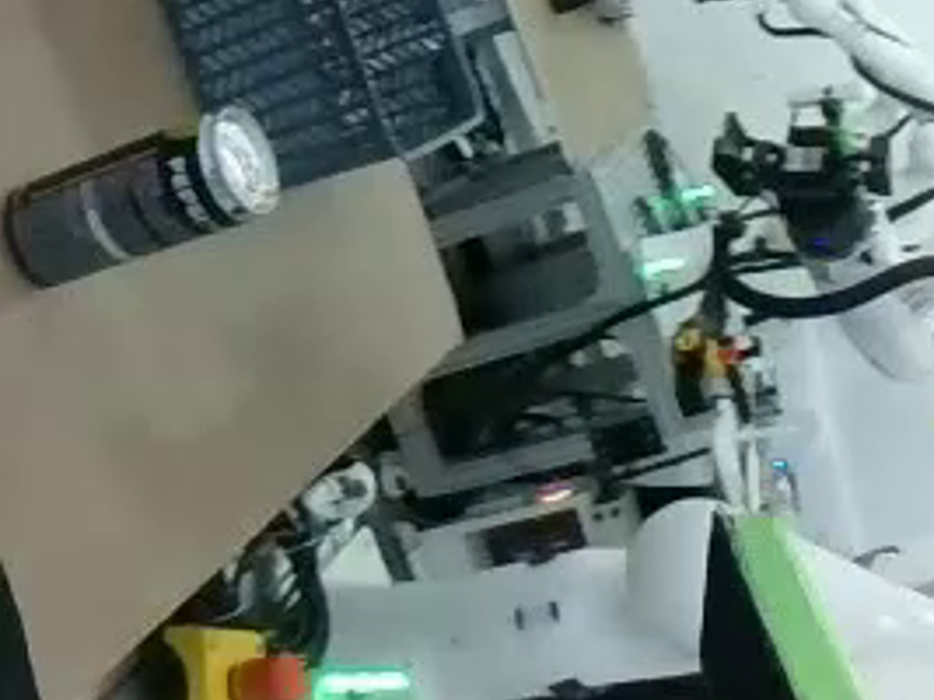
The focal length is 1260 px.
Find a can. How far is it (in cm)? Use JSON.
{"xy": [159, 190], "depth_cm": 59.5}
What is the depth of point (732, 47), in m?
4.339
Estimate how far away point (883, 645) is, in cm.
78.7
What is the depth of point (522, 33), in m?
2.455
